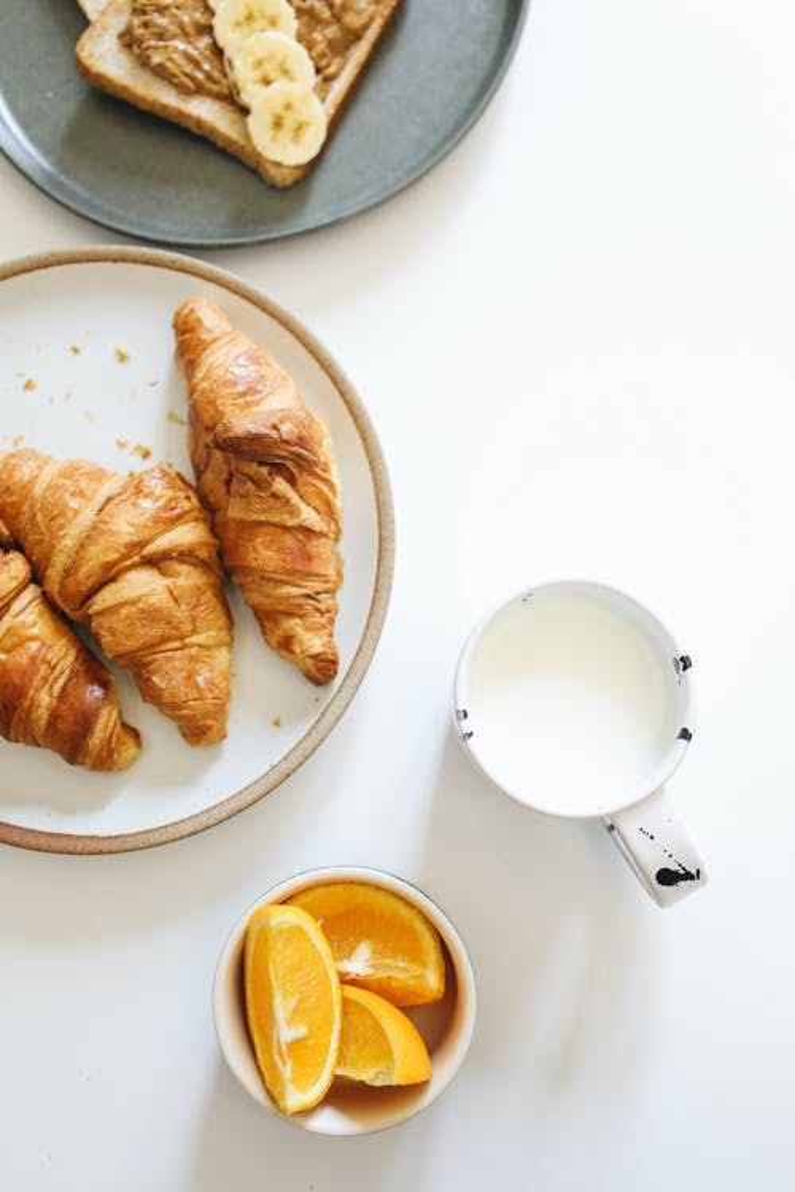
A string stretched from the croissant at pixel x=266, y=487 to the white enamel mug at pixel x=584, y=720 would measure 14.4 centimetres.
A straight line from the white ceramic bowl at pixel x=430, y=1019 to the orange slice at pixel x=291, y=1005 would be 6.3 centimetres long.
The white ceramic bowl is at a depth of 66.3 centimetres.
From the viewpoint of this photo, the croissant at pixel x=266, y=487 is 64.0 centimetres away.
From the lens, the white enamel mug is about 65.9 centimetres away.
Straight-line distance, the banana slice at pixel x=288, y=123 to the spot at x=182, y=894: 29.4 centimetres.
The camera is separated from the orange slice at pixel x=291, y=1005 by 62.5 centimetres.
